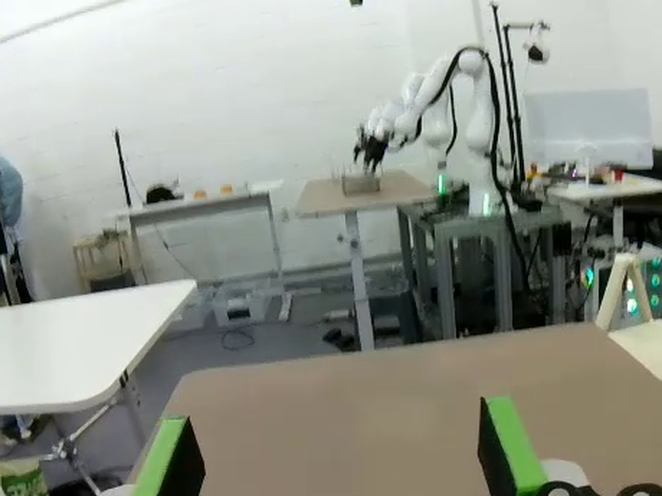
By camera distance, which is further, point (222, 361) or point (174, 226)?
point (174, 226)

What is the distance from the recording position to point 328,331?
3.33m

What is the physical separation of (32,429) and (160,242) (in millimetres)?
2188

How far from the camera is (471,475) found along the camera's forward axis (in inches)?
16.91

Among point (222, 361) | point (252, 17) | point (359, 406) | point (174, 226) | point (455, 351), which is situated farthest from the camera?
point (174, 226)

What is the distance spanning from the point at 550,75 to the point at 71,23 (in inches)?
167.80

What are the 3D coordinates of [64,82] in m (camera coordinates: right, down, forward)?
(-2.306, -1.459, 3.982)

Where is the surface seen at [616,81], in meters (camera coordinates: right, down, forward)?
(2.716, -1.622, 4.311)

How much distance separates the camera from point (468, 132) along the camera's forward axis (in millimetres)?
2264

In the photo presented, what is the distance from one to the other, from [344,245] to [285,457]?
12.868 feet

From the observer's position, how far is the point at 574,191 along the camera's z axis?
2.31 meters

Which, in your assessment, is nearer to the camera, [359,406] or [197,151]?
[359,406]

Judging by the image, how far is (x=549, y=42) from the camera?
4.22 metres

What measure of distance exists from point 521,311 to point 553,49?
2.90 metres

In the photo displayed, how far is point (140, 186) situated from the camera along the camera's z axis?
4216mm

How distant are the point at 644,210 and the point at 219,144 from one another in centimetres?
325.1

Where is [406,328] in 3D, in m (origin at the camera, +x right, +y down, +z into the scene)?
(0.365, 0.387, 2.485)

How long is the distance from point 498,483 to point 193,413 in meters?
0.55

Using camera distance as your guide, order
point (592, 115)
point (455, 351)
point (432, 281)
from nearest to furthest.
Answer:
point (455, 351)
point (592, 115)
point (432, 281)

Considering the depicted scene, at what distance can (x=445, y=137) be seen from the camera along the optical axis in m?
3.00

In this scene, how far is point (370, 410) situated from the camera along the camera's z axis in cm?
56.7

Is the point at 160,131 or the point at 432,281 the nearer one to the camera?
the point at 432,281

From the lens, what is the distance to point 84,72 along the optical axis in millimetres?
3977
